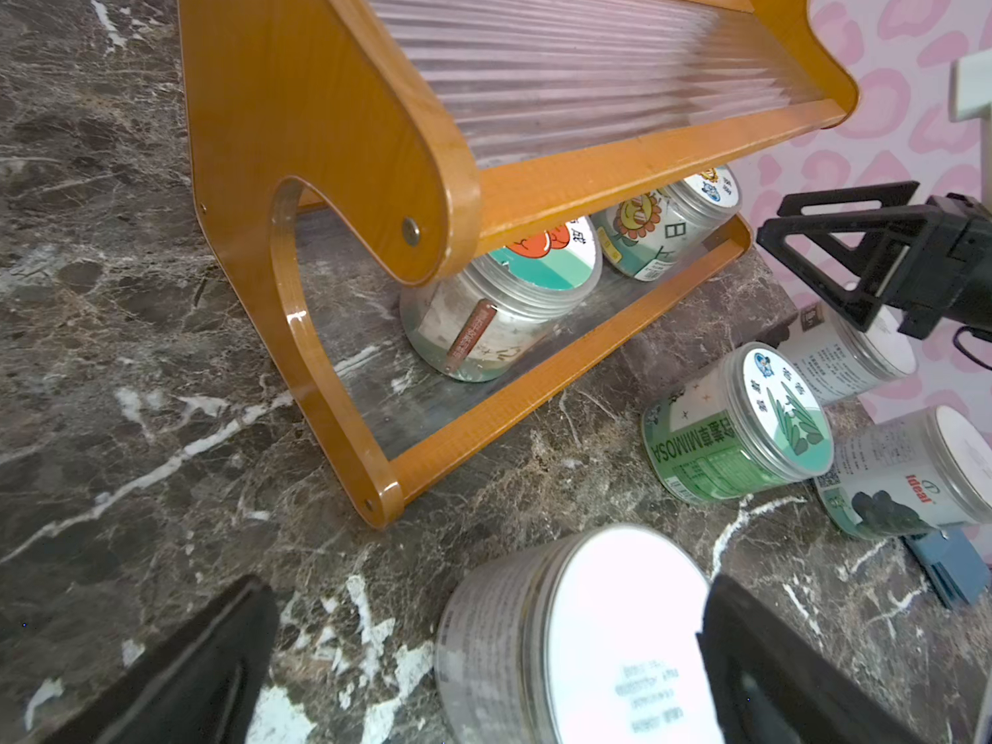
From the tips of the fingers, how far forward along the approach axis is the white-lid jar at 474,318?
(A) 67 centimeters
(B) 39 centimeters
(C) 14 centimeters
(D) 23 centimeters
(C) 14 centimeters
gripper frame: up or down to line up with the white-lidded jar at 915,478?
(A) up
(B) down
(B) down
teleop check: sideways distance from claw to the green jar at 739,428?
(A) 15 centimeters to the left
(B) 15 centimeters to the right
(B) 15 centimeters to the right
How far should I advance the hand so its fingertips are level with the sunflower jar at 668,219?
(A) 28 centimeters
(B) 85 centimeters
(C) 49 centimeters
(A) 28 centimeters
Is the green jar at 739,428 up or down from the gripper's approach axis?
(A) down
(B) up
(A) down
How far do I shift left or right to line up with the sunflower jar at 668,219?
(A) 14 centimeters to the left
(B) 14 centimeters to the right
(B) 14 centimeters to the right
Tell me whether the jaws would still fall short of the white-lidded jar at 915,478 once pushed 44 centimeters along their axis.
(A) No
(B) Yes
(A) No
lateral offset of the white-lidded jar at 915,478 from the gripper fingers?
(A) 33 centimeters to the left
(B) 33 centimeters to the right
(B) 33 centimeters to the right
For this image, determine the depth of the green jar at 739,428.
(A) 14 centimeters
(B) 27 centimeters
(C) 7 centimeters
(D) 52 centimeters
(B) 27 centimeters
